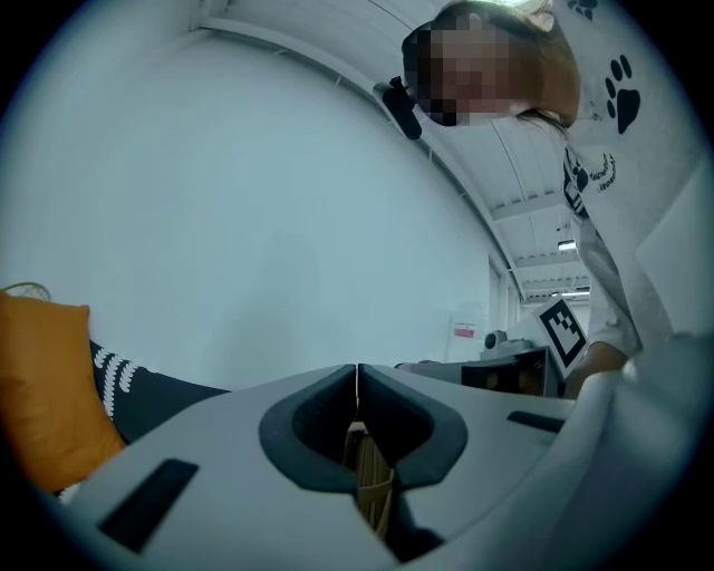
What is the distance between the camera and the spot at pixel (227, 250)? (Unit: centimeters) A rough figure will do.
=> 57 cm
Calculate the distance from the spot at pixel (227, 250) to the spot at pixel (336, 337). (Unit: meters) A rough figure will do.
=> 0.62 m
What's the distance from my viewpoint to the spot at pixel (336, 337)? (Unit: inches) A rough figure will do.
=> 31 in
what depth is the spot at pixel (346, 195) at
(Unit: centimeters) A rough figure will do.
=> 93 cm
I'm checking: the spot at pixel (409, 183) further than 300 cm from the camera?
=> No
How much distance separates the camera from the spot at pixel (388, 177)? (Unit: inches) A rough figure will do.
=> 46 in
